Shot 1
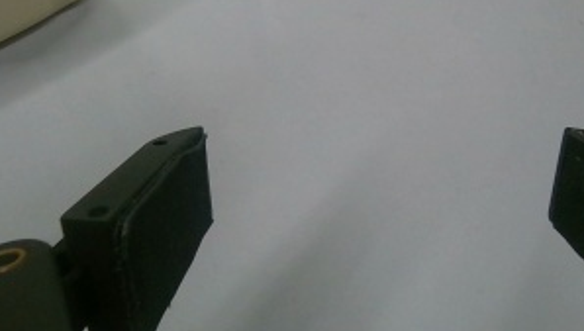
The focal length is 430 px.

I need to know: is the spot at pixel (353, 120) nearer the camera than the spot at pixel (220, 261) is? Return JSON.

{"answer": false}

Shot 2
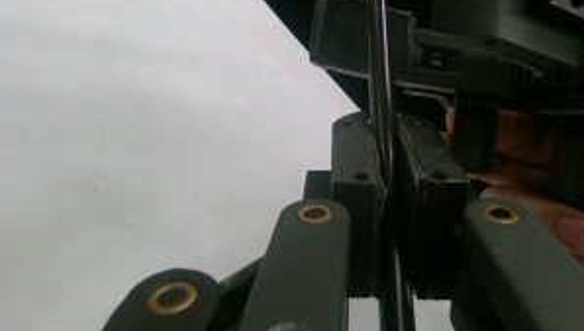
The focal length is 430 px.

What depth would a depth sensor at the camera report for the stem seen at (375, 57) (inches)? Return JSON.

{"answer_in": 3.8}

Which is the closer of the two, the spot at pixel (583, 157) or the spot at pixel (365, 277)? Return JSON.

{"answer": "spot at pixel (365, 277)"}

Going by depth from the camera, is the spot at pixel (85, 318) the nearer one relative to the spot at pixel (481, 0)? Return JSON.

{"answer": false}

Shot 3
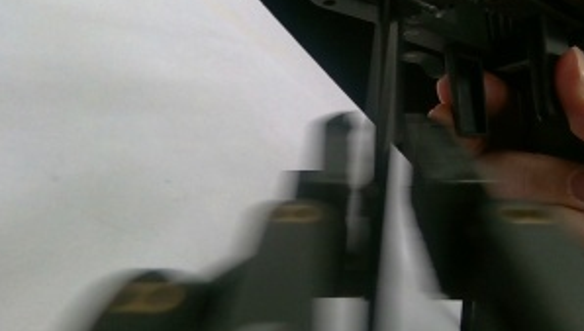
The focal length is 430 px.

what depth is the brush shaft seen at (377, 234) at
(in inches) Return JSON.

{"answer_in": 3.6}

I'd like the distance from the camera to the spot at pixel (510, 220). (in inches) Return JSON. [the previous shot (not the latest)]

{"answer_in": 2.8}

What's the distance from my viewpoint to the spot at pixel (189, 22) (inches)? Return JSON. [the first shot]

{"answer_in": 8.7}

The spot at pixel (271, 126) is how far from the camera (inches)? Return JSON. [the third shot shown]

{"answer_in": 12.5}

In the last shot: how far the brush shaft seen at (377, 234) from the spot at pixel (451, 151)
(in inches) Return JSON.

{"answer_in": 1.0}

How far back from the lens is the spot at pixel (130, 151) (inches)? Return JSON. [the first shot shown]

{"answer_in": 7.0}

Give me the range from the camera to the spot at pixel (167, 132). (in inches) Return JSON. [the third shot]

{"answer_in": 9.1}

